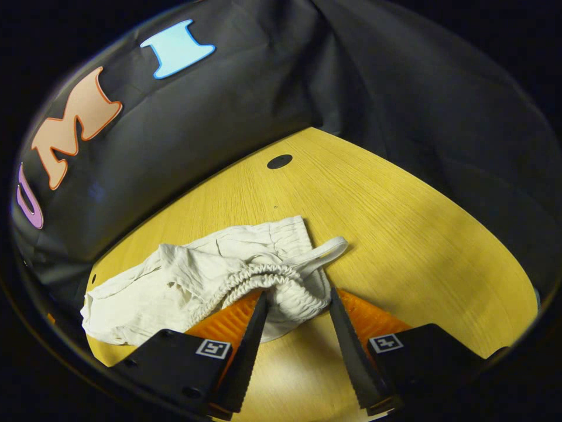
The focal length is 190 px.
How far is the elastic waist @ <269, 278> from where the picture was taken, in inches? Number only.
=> 5.2
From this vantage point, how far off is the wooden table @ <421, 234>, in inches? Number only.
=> 5.5
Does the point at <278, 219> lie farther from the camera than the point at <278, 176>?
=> No
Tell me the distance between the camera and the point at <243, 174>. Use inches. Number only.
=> 15.2
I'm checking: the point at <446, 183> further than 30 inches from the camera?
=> No
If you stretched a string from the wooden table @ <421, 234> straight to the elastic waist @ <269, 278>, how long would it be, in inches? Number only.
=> 5.7
